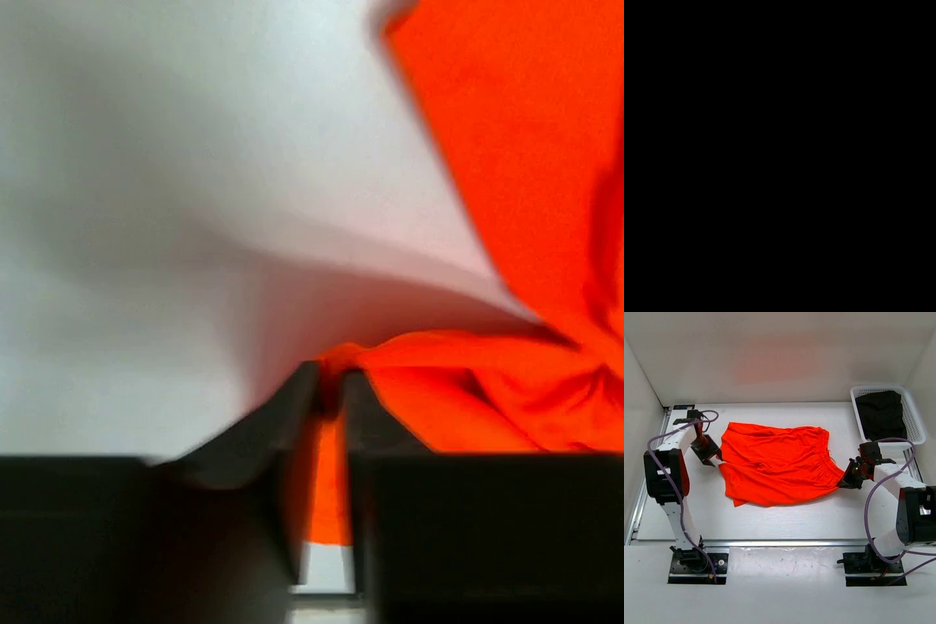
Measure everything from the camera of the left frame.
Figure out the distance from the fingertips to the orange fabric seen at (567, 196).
103 mm
